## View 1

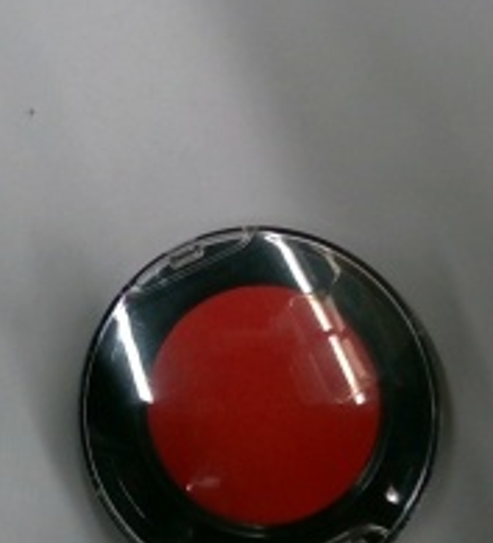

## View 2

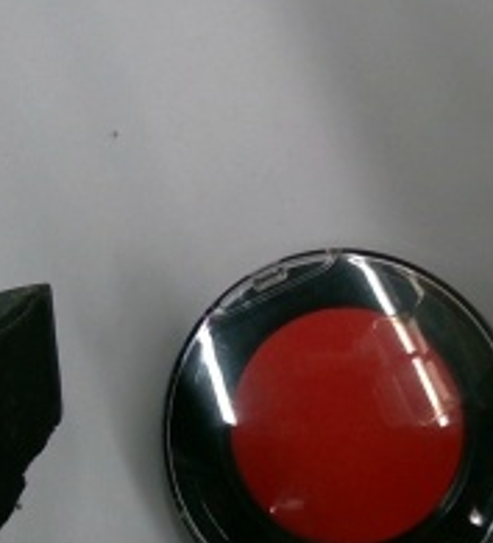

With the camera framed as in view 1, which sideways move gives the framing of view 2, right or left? left
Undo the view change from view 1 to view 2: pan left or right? right
